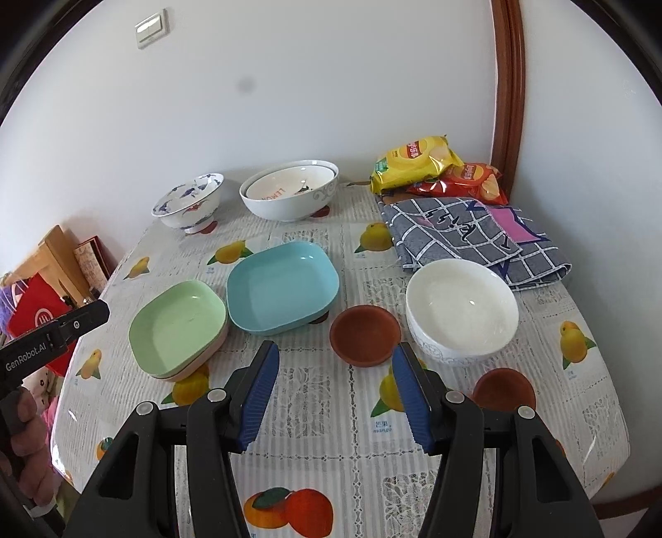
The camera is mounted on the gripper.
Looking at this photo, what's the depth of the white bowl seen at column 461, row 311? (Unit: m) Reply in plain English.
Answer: The white bowl seen at column 461, row 311 has a depth from the camera of 0.257 m.
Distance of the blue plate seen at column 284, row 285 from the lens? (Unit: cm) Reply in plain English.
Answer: Along the camera's viewing axis, the blue plate seen at column 284, row 285 is 34.0 cm out.
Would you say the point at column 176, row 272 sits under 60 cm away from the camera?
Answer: yes
